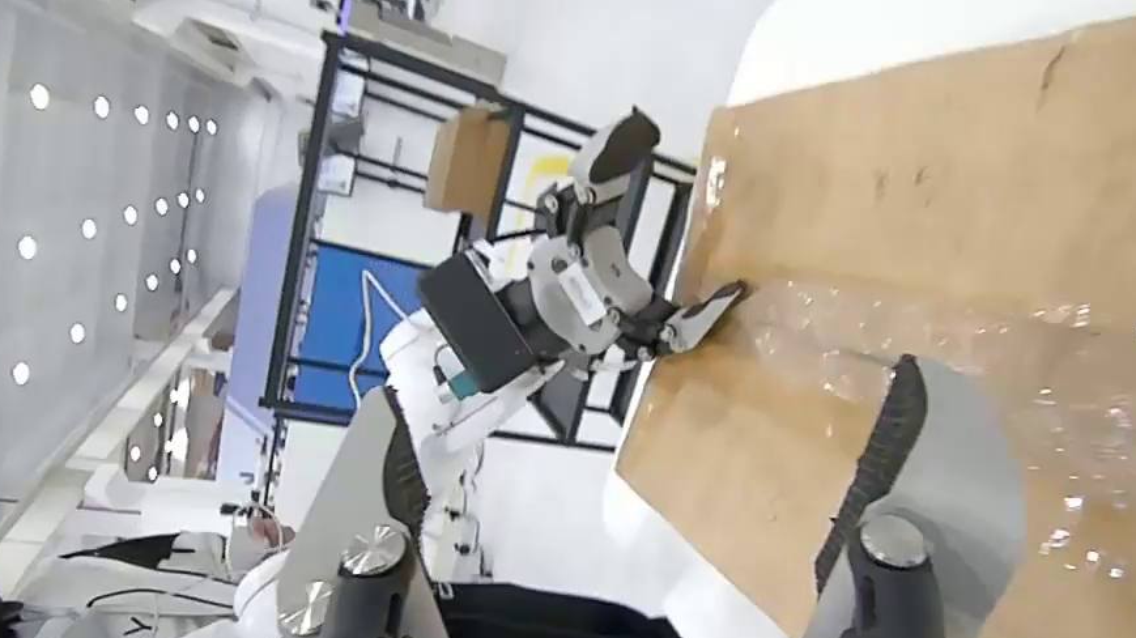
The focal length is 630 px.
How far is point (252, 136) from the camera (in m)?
5.523
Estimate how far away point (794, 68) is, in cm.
55.7
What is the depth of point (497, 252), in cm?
45.2
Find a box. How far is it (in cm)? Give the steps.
Pixel: (471, 149)
Edge pixels: (460, 210), (479, 103)
Size in the image = √((479 − 460)² + (210 − 103)²) = 109 px
Actual size ≈ 23.5 cm
Distance = focal length × actual size ÷ size in the image = 630 × 23.5 ÷ 109 = 135.8 cm
